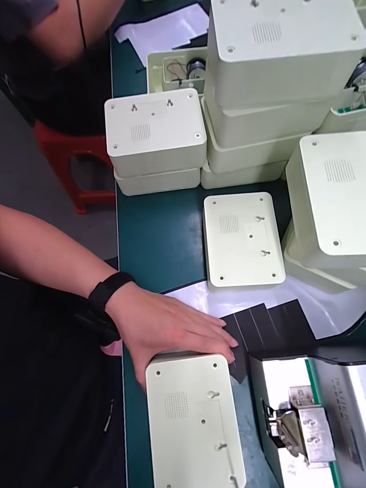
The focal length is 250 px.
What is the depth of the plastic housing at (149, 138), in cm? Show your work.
Opposite edges: (106, 140), (205, 127)
Physical size ≈ 15.0 cm
Apparent size = √((205 − 106)² + (140 − 127)²) = 100 px
Distance = focal length × physical size / apparent size = 250 × 15.0 / 100 = 37.5 cm
